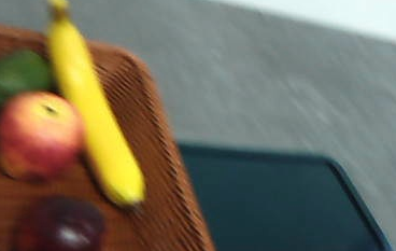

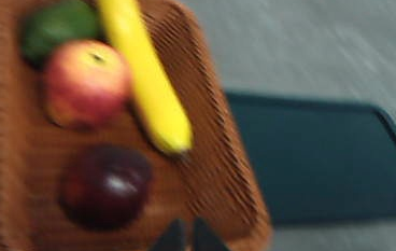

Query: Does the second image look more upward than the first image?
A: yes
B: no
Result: B
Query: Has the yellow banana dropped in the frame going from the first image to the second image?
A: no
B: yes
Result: A
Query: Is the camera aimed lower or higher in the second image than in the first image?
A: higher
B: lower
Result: B
